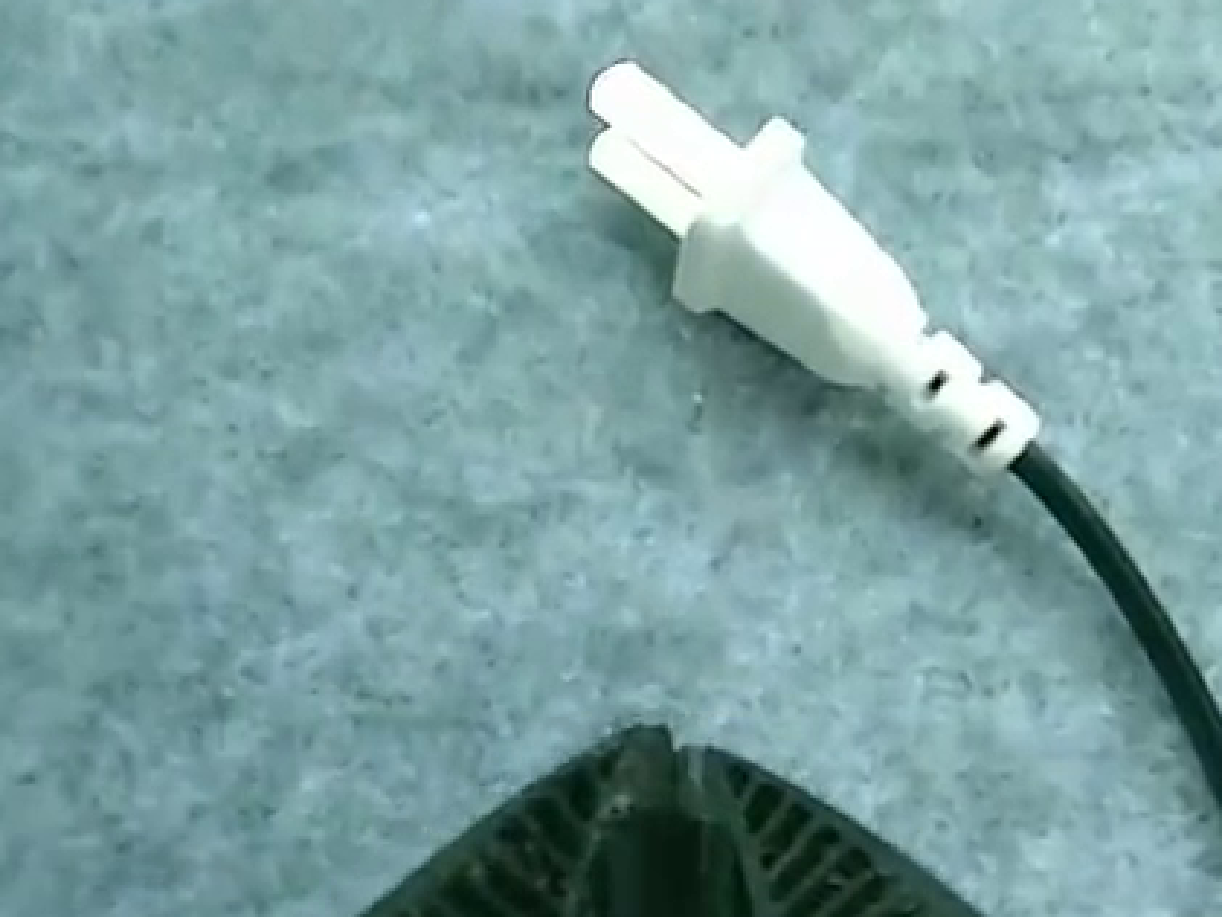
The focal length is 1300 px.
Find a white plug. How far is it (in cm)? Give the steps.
Pixel: (776, 259)
Endpoints: (612, 68), (909, 417)
Size in the image = √((909 - 612)² + (417 - 68)²) = 458 px
True size ≈ 4.4 cm
Distance from the camera = focal length · true size / size in the image = 1300 · 4.4 / 458 = 12.5 cm
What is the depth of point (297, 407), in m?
0.13
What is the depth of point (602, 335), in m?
0.14
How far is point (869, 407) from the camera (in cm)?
13.9
